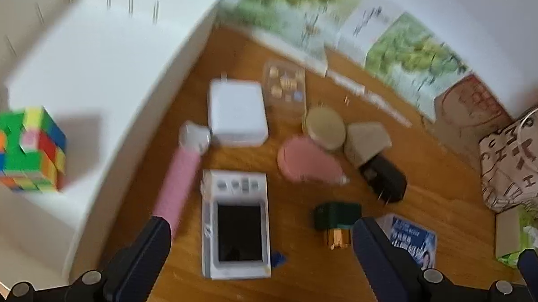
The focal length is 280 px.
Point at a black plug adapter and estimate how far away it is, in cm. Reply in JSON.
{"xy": [384, 177], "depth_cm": 28.7}
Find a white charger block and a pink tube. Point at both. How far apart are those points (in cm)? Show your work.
White charger block: pixel (237, 112), depth ~ 25.3 cm
Pink tube: pixel (180, 180), depth ~ 21.8 cm
Gap in the image plane ~ 7.3 cm
Depth gap = 25.3 - 21.8 = 3.5 cm
Distance = sqrt(gap in the image plane**2 + depth gap**2) = sqrt(7.3**2 + 3.5**2) = 8.1 cm
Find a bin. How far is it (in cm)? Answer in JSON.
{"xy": [88, 99], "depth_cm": 24.1}
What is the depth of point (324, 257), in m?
0.255
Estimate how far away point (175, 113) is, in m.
0.266
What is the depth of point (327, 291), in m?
0.241
